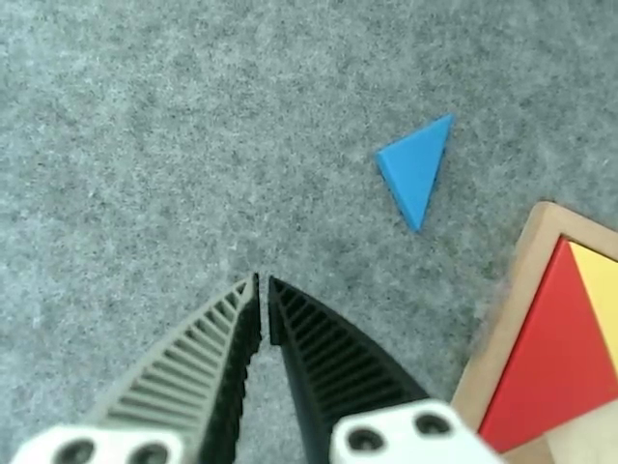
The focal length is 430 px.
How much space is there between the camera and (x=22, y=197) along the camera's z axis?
0.168 meters

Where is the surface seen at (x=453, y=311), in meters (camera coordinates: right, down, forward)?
(0.059, 0.031, 0.176)

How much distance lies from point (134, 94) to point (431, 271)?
138mm

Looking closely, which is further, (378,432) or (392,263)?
(392,263)

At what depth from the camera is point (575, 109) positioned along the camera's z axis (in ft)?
0.605

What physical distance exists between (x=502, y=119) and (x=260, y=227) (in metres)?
0.110

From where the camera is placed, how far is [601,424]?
0.575 feet

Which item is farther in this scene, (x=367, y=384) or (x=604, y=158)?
(x=604, y=158)

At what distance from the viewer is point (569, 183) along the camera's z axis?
0.598 feet

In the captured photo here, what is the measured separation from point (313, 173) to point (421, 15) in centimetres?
8.1

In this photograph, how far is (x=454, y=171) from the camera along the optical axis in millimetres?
179

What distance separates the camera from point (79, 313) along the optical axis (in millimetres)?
167

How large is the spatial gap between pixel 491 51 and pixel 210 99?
0.118m

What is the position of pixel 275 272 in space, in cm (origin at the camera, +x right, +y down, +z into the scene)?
(-1.2, 1.5, 17.2)

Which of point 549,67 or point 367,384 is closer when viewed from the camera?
point 367,384

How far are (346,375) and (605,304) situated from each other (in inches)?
5.36

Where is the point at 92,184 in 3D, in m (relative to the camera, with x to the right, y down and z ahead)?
(-0.083, -0.020, 0.170)

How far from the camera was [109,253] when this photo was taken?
169 mm

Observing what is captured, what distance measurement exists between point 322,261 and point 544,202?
0.094 metres

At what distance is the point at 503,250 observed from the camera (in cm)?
17.9

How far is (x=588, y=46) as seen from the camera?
186mm
